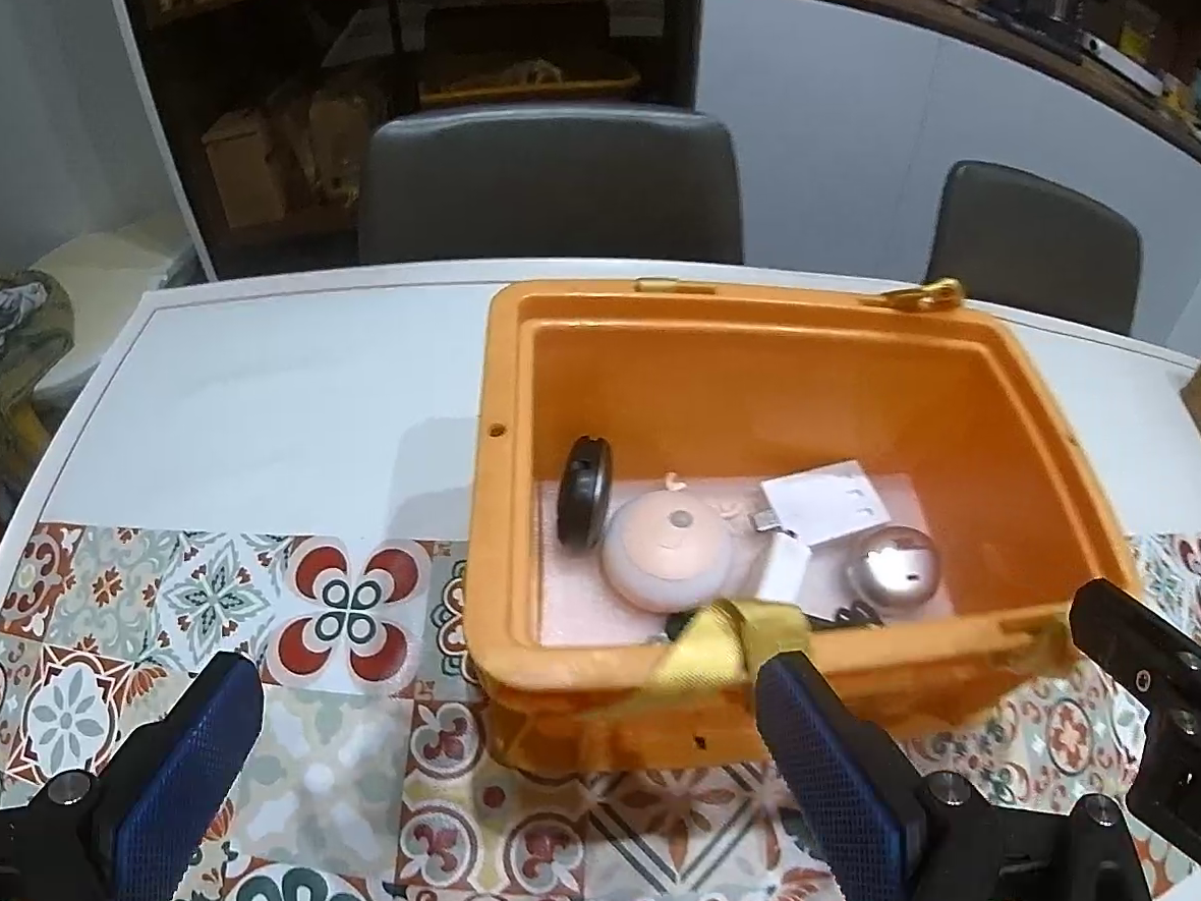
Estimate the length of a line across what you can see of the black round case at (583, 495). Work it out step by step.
True span ≈ 6.2 cm
Edge pixels: (575, 554), (592, 437)
Apparent span = √((592 - 575)² + (554 - 437)²) = 118 px
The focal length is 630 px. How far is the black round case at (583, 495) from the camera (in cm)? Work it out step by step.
Depth = focal length × true span / apparent span = 630 × 6.2 / 118 = 33.1 cm
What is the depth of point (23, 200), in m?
1.152
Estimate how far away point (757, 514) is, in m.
0.339
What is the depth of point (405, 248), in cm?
58.7
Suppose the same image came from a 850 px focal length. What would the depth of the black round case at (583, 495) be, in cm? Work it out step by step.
Depth = focal length × true span / apparent span = 850 × 6.2 / 118 = 44.7 cm
